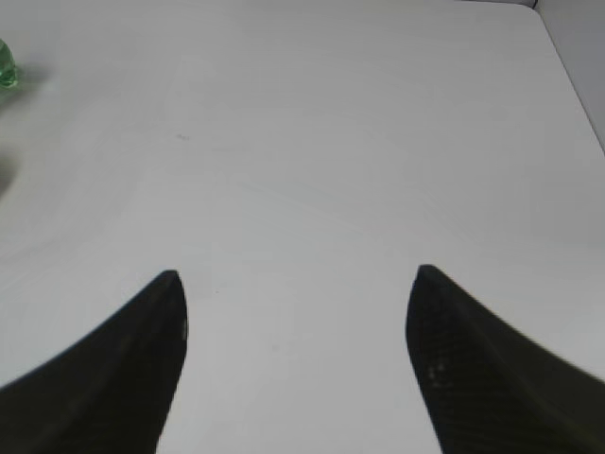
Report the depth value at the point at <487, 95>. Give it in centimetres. 49.5
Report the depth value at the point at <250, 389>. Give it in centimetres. 30.7
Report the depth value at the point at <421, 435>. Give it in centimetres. 29.3
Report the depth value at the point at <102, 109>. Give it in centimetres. 46.7
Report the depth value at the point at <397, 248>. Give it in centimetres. 37.6
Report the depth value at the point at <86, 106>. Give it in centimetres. 47.0
